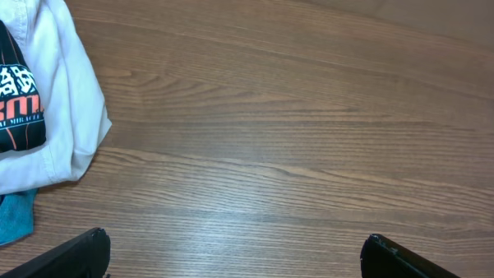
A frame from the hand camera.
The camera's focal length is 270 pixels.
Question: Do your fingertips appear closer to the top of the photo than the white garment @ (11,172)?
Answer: no

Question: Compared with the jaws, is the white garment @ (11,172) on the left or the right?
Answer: left

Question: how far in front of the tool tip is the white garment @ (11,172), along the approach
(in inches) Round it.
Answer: 6

